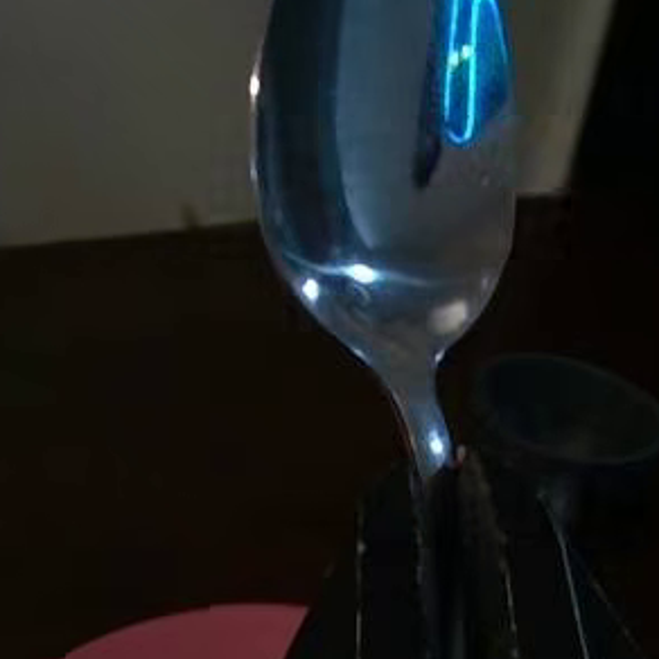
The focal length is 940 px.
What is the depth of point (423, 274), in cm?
12.1
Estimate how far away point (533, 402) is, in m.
0.465
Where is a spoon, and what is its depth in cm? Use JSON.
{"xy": [382, 95], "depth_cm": 11.5}
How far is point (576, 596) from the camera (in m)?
0.079
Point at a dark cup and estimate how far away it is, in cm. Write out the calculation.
Location: (563, 423)
Edges: (476, 427), (652, 478)
Size in the image = √((652 − 476)² + (478 − 427)²) = 183 px
Actual size ≈ 8.4 cm
Distance from the camera = focal length × actual size / size in the image = 940 × 8.4 / 183 = 43.1 cm
